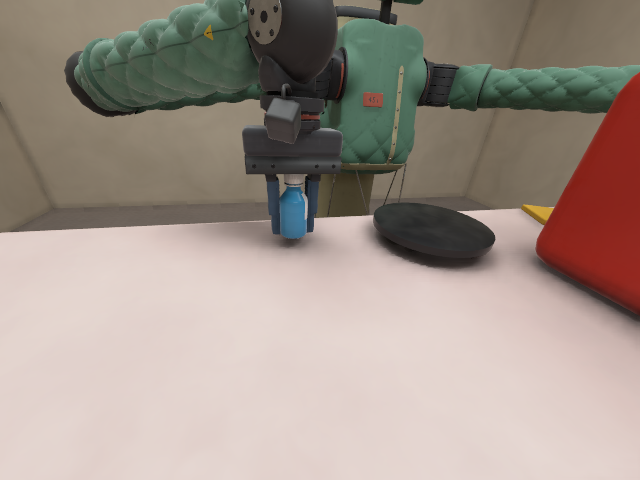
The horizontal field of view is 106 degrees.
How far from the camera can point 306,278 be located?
27.3 centimetres

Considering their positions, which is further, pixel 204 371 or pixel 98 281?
pixel 98 281

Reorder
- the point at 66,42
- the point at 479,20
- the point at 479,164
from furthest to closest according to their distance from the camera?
the point at 479,164 → the point at 479,20 → the point at 66,42

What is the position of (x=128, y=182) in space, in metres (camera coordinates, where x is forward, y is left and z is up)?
(2.177, 1.734, 0.521)

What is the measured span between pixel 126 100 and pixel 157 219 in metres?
1.991

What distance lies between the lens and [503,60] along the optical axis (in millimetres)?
2451

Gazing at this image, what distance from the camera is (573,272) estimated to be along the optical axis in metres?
0.283

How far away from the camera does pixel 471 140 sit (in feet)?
9.189

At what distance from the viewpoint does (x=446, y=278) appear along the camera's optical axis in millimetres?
288

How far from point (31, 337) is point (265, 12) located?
0.323 metres

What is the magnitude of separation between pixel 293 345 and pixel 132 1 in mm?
2605

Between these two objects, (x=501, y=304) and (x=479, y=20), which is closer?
(x=501, y=304)

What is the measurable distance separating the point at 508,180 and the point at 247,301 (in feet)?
10.648

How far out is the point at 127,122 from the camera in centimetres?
197.1

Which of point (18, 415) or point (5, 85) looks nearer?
point (18, 415)

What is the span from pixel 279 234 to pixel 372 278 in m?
0.137

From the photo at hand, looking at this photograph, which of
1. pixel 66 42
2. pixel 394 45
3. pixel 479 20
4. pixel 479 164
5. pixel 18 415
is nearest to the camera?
pixel 18 415

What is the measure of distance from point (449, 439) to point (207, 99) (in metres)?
0.749

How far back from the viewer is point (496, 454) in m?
0.139

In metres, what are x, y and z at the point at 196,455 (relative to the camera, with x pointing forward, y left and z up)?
(0.131, 0.067, -0.118)

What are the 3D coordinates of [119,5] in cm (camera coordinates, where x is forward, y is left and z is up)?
(165.7, 138.2, 161.6)

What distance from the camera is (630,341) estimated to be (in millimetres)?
218

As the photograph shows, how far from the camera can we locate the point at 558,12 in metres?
2.088
